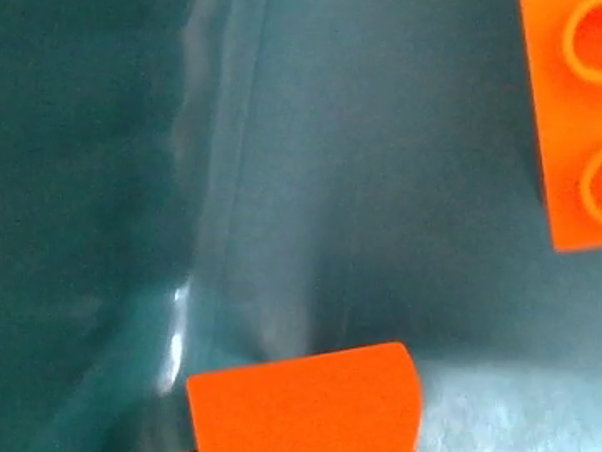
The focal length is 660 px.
distance from camera to the surface at (169, 184)?
107mm

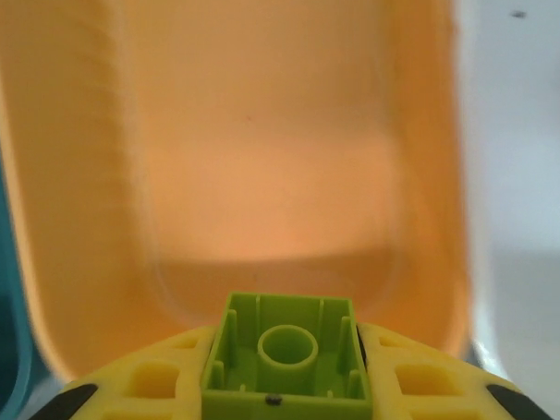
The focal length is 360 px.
distance from camera to the surface at (17, 237)?
140mm

